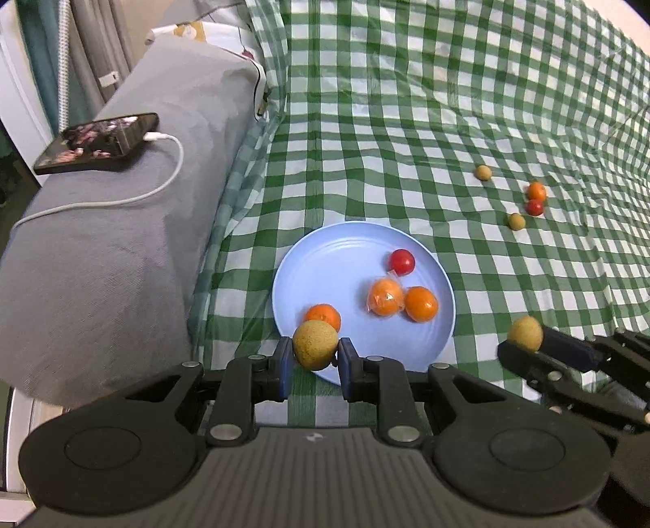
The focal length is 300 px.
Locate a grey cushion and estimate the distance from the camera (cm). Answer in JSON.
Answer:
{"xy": [122, 244], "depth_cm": 20.5}

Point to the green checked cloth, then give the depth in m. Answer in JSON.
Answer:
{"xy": [406, 122], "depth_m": 0.523}

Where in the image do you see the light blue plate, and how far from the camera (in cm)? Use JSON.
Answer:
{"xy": [325, 268], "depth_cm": 34.5}

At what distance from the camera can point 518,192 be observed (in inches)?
17.41

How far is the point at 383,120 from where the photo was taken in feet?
1.721

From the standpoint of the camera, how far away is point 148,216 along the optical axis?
0.227 meters

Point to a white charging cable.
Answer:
[122,199]

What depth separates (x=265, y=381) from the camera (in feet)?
0.301

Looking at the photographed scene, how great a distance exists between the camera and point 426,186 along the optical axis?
0.440m

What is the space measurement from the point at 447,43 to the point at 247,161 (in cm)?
48.6

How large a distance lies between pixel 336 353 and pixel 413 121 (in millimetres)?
543

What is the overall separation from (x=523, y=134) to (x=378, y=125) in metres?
0.356

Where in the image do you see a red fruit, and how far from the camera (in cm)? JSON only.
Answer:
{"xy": [402, 262], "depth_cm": 33.6}

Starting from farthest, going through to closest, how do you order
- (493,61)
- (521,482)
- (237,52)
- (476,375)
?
(493,61) → (237,52) → (476,375) → (521,482)

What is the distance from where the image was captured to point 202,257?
0.325 metres

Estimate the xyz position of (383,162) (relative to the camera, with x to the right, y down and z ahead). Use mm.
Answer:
(104, -170, 447)

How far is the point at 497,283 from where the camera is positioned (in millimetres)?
350

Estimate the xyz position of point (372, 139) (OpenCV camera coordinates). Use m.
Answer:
(0.098, -0.230, 0.490)

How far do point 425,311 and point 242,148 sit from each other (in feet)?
1.098

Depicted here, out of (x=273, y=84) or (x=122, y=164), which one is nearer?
(x=122, y=164)

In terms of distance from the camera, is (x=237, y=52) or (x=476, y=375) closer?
(x=476, y=375)

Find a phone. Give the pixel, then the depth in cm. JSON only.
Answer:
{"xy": [98, 142], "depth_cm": 22.0}

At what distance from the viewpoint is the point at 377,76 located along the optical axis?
508 millimetres
